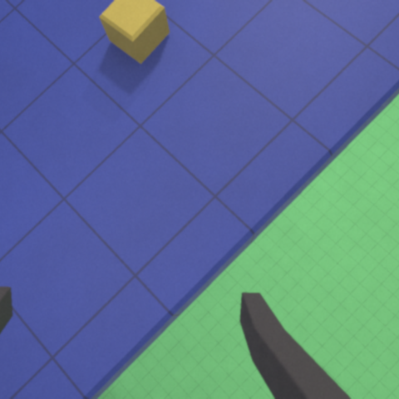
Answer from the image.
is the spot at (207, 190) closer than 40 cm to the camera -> Yes
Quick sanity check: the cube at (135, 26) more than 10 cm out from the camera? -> Yes
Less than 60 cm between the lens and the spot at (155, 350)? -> No
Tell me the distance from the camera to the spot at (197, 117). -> About 17.9 cm
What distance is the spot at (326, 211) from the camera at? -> About 89.0 cm
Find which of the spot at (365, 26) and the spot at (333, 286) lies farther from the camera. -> The spot at (333, 286)
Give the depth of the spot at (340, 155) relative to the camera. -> About 91.5 cm
